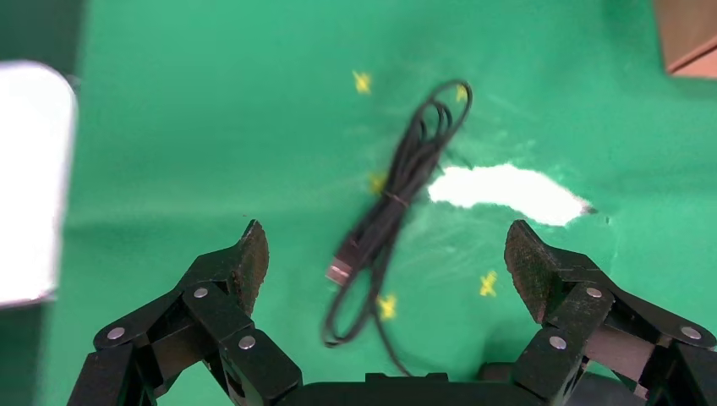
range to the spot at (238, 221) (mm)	244
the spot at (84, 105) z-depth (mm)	250
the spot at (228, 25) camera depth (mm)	274
